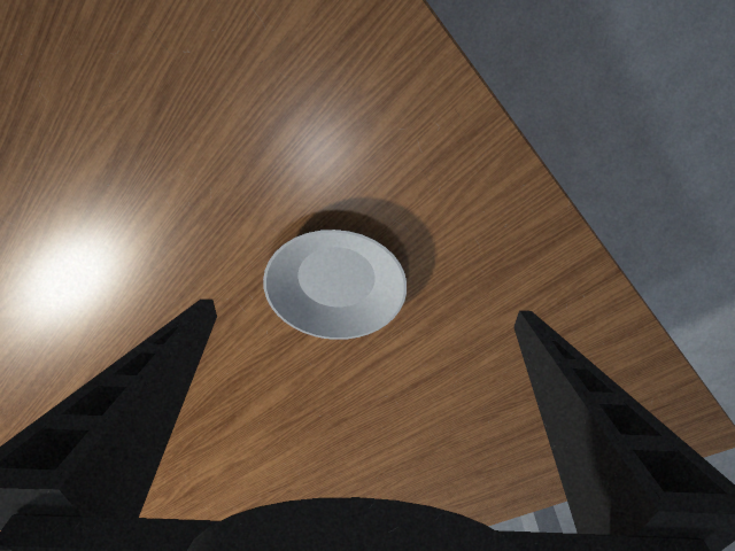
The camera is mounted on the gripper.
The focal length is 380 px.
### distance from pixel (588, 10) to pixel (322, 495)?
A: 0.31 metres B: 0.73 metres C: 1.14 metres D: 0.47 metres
C

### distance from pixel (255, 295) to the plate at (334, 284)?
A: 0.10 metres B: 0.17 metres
A

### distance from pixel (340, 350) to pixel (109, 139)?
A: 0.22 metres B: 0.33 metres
B

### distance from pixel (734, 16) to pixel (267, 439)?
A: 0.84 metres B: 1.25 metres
B

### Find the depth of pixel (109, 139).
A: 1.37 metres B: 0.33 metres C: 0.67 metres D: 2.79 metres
B

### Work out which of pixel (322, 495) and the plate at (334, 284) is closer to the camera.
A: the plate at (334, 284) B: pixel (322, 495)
A

